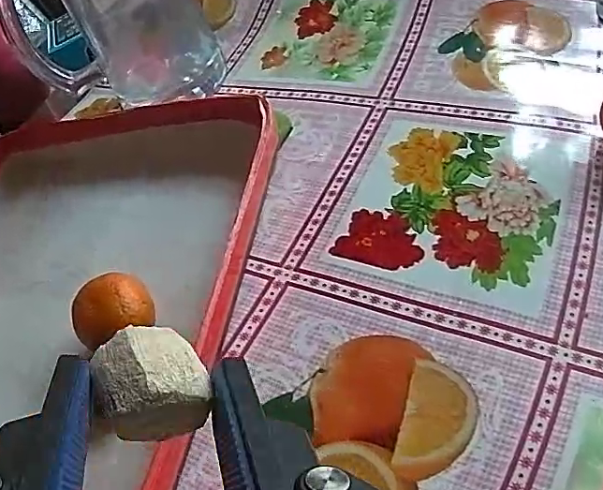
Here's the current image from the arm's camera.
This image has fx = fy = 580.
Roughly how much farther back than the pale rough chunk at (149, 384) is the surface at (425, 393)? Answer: Seen from the camera, the surface at (425, 393) lies further off than the pale rough chunk at (149, 384) by about 93mm.
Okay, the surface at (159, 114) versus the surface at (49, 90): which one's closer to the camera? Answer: The surface at (159, 114) and the surface at (49, 90) differ in depth, and the closer of them is the surface at (159, 114).
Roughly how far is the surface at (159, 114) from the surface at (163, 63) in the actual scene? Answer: The Euclidean distance from the surface at (159, 114) to the surface at (163, 63) measures 48mm.
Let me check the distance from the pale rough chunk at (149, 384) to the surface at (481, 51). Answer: The straight-line distance between the pale rough chunk at (149, 384) and the surface at (481, 51) is 290mm.
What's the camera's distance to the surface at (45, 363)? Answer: From the viewpoint of this photo, the surface at (45, 363) is 249mm away.
